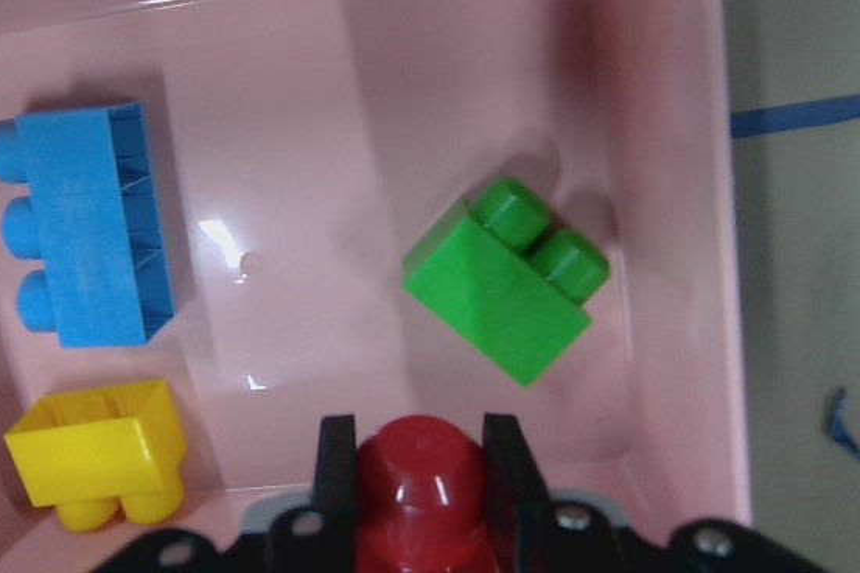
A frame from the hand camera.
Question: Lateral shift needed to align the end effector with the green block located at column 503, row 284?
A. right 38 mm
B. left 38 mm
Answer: A

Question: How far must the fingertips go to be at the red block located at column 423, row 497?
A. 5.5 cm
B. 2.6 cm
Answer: B

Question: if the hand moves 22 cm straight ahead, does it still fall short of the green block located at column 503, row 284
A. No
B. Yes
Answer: A

